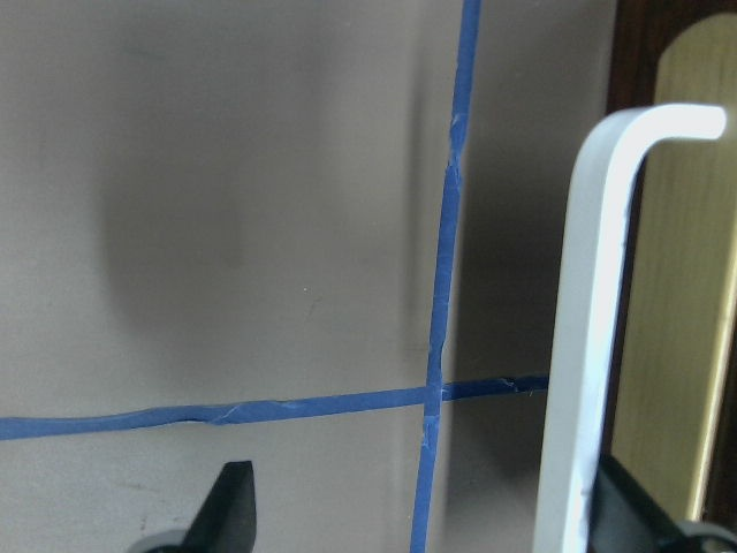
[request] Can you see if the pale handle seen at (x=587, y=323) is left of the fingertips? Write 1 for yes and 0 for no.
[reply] 0
